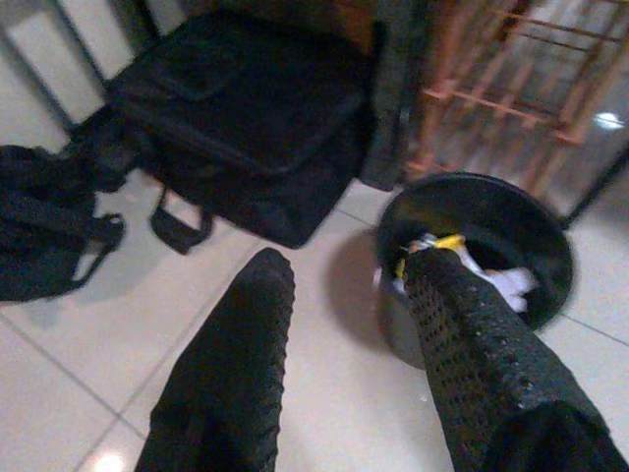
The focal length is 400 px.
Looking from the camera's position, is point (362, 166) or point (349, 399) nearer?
point (349, 399)

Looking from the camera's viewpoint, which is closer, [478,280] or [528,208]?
[478,280]

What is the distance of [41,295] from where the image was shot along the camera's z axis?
0.756 meters

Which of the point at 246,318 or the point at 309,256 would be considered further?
the point at 309,256

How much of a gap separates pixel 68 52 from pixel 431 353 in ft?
3.486

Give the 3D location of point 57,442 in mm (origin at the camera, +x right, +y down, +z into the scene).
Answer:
(-427, 338, 662)

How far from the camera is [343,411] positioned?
0.651 metres

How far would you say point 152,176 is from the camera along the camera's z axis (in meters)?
0.918

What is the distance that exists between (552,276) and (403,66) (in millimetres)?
377

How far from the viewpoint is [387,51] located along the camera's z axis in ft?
2.060

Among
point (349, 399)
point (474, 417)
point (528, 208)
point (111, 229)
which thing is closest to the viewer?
point (474, 417)

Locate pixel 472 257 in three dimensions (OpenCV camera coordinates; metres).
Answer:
(0.259, 0.033, 0.671)

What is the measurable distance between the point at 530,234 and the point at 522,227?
0.015 m

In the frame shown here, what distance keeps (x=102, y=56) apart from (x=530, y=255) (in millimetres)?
997

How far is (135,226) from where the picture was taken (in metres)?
0.872

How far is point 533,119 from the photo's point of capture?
0.599m

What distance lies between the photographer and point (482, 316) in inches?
2.63

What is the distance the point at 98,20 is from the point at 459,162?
0.871 metres

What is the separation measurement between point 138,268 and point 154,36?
1.834ft

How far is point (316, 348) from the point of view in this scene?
71.2 centimetres

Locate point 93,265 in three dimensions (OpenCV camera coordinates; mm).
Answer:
(-459, 59, 824)

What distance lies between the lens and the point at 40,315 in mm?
779

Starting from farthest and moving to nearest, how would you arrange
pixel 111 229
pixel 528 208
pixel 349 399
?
pixel 111 229
pixel 349 399
pixel 528 208
